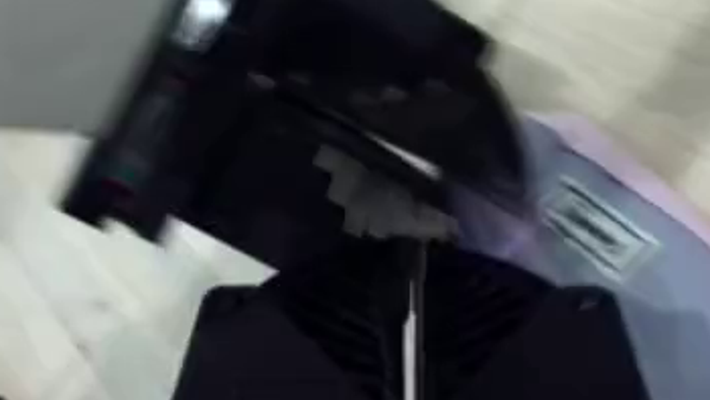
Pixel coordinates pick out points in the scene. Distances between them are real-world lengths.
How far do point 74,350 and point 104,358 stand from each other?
0.025 m

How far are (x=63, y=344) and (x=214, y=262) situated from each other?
0.116m

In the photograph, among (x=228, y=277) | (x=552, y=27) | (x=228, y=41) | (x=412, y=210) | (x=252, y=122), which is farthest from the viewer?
(x=228, y=277)

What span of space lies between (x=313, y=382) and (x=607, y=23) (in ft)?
0.732

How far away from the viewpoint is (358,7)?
0.189 m

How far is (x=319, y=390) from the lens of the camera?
0.140 m

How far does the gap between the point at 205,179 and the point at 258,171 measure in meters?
0.014

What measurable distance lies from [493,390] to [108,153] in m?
0.106

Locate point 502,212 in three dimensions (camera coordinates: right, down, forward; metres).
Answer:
(0.046, 0.004, 0.229)

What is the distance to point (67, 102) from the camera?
16.2 cm

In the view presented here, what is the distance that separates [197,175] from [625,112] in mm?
185

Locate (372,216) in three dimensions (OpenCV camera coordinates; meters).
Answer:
(0.005, 0.005, 0.217)

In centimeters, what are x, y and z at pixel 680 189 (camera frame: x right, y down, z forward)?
(12.4, -0.4, 27.5)

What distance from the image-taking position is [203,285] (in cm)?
39.1

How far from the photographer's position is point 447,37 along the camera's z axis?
195mm

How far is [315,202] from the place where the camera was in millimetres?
205

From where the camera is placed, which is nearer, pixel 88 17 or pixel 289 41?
pixel 88 17

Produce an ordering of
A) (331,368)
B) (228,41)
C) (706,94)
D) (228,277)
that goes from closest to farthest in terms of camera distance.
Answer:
(331,368)
(228,41)
(706,94)
(228,277)

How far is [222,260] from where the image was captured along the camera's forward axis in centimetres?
38.7

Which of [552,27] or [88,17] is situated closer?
[88,17]

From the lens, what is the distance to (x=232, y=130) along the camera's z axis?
0.634ft

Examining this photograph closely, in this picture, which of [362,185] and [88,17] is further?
[362,185]

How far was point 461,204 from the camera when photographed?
22.4 cm
